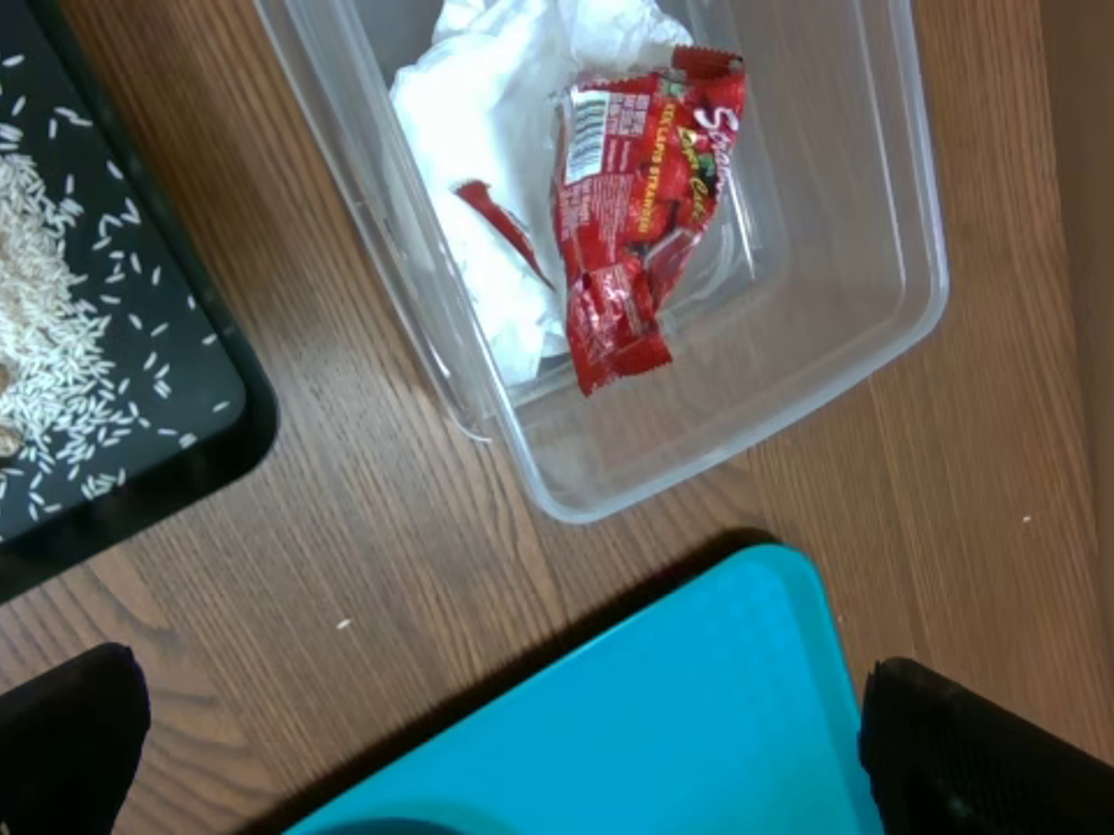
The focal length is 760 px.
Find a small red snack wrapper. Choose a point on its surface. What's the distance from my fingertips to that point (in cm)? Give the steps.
Where the fingertips would meet: at (500, 687), depth: about 9.5 cm
Small red snack wrapper: at (650, 126), depth: about 26.7 cm
Ahead = object depth - fingertip depth = 26.7 - 9.5 = 17.2 cm
Right of the fingertips: about 5.2 cm
Down from the fingertips: about -13.8 cm
Straight-line distance = sqrt(ahead^2 + right^2 + down^2) = sqrt(17.2^2 + 5.2^2 + (-13.8)^2) = 22.7 cm
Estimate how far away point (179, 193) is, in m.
0.279
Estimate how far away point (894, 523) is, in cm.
45.6
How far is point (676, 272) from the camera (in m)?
0.300
